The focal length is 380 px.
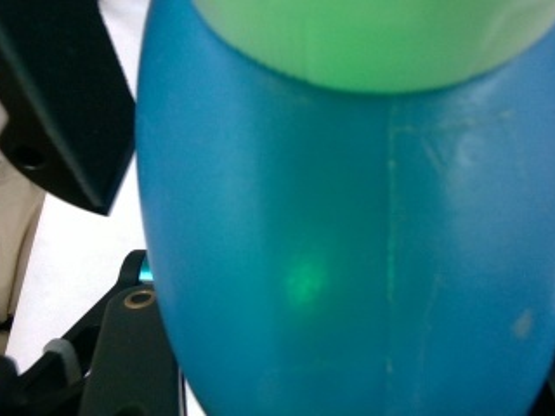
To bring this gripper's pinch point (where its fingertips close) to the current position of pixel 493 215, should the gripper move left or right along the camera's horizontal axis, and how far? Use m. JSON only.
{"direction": "right", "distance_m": 0.018}

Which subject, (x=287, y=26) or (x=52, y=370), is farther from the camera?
(x=52, y=370)

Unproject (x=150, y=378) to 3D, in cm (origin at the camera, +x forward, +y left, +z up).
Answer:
(6.7, 2.2, -3.0)

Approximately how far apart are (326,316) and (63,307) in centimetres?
21.7

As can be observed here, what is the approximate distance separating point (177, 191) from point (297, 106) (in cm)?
2.2

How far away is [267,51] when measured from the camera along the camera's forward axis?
0.047 metres

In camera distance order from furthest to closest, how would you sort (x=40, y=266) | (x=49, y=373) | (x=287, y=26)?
(x=40, y=266)
(x=49, y=373)
(x=287, y=26)

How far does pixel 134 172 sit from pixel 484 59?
0.778 ft

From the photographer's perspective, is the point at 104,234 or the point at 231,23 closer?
the point at 231,23

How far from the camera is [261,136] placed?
0.162 ft

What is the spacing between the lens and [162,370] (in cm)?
6.9

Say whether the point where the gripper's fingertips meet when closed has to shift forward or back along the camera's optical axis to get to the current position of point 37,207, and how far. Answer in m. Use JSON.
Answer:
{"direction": "forward", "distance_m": 0.251}

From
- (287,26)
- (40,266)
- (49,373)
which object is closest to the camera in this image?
(287,26)

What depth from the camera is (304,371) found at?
57 millimetres

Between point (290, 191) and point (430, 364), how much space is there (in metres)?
0.034

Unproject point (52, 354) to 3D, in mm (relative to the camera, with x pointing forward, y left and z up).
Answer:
(78, 46, -30)

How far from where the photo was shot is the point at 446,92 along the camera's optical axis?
0.156 ft

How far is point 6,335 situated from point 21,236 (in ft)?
0.371

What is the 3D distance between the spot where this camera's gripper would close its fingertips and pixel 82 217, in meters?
0.185

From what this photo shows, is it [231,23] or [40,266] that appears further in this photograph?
[40,266]

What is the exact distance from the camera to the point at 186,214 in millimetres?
57

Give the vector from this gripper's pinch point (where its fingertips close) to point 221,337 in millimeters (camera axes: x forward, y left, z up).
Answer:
(-52, 21, -14)

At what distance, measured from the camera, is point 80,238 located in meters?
0.235

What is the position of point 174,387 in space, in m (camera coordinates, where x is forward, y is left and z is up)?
(0.065, 0.018, -0.031)

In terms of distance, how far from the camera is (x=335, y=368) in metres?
0.056

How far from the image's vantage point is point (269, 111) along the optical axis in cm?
4.8
